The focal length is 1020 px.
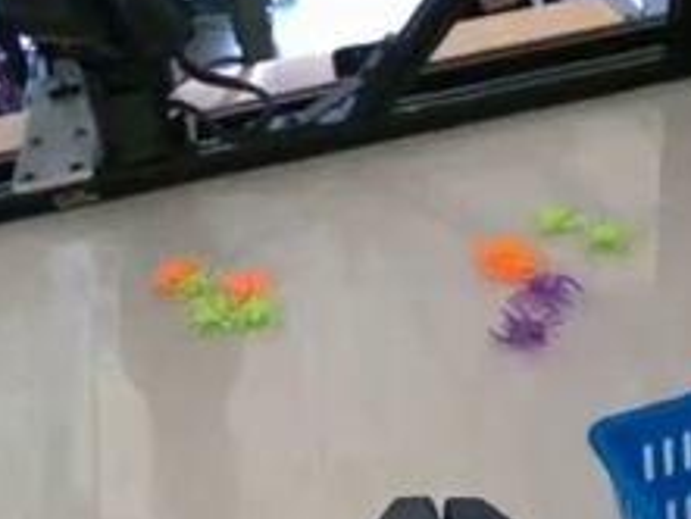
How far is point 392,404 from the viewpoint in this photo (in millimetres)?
434

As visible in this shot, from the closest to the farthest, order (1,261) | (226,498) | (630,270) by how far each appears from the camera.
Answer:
(226,498) < (630,270) < (1,261)

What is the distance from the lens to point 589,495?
1.230 feet

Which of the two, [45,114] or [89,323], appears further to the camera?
[45,114]

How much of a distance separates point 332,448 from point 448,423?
4.9cm

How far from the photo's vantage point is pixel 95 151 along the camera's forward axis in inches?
24.91

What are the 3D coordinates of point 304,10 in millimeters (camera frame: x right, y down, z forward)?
(-122, -733, 3117)

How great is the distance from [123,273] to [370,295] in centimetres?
14.5

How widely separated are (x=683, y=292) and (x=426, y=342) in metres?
0.122

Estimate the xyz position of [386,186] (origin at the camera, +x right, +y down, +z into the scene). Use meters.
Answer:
(0.024, -0.042, 0.601)

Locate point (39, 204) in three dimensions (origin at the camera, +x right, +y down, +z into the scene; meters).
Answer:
(-0.189, -0.033, 0.629)

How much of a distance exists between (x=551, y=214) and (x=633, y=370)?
5.27 inches

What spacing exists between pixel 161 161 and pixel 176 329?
163 mm

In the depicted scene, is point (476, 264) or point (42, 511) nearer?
point (42, 511)

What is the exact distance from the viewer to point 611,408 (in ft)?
1.354

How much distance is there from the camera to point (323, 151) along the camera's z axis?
64.7cm

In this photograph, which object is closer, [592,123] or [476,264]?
[476,264]

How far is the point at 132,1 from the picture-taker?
59.1 cm

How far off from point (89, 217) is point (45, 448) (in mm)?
211

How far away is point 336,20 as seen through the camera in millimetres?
3022

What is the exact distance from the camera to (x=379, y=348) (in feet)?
1.538

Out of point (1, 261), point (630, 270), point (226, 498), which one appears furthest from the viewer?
point (1, 261)

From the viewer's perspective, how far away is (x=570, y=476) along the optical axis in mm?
384
